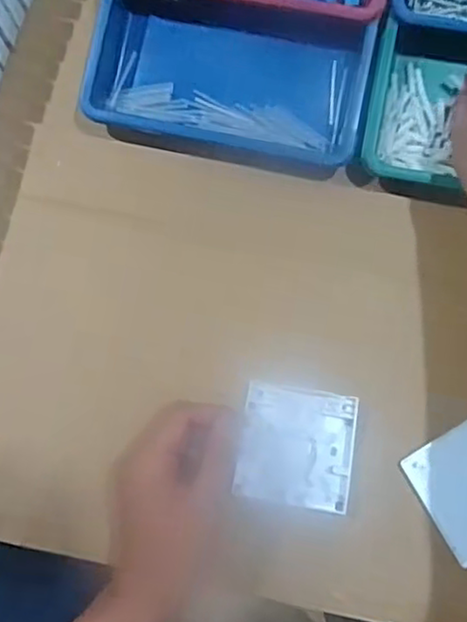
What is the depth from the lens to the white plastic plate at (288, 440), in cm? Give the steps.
Edges: (306, 389), (288, 506)
True size across the view ~ 9.1 cm
Size in pixels = sqrt((306 - 288)**2 + (506 - 389)**2) = 118 px
Focal length ~ 660 px
Depth = focal length * true size / size in pixels = 660 * 9.1 / 118 = 50.9 cm
